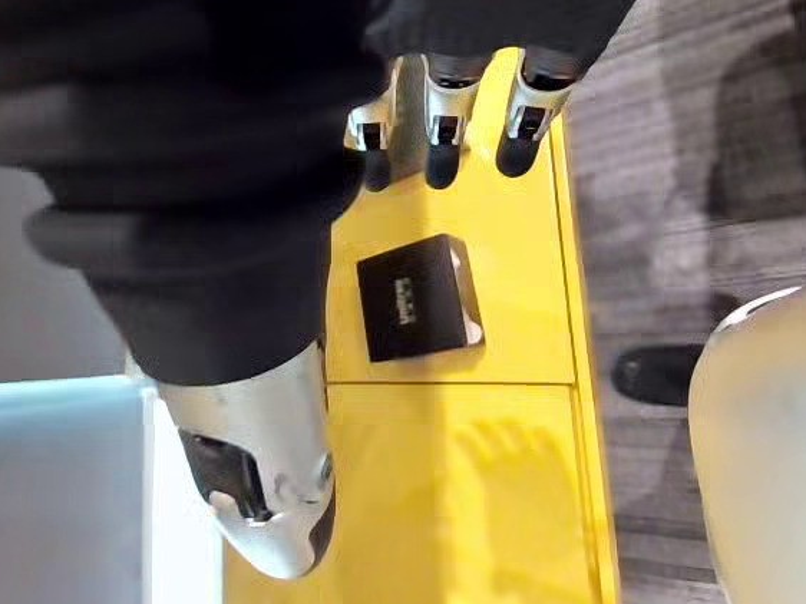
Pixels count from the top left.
the small black box grip opening ... 0.112 meters
